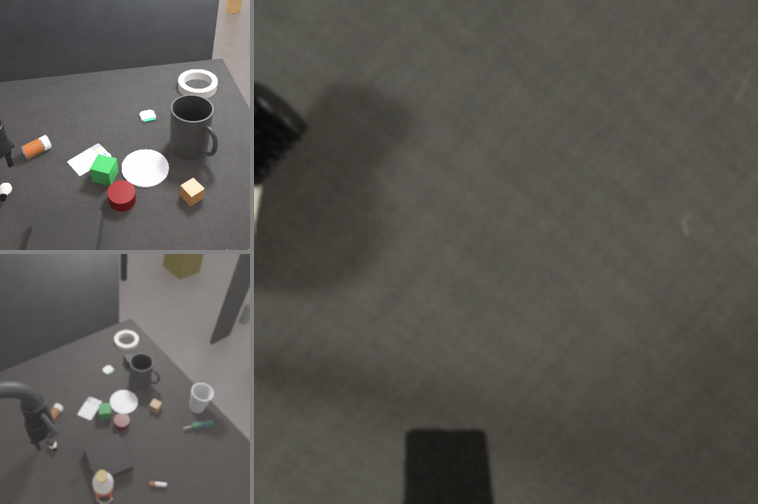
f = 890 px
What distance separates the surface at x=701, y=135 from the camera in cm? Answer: roughly 15.9 cm
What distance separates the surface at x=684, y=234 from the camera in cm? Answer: roughly 16.5 cm
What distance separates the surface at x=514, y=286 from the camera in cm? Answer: roughly 16.2 cm
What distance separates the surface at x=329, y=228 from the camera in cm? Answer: roughly 15.2 cm
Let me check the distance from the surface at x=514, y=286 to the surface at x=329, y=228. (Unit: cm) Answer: roughly 3.5 cm
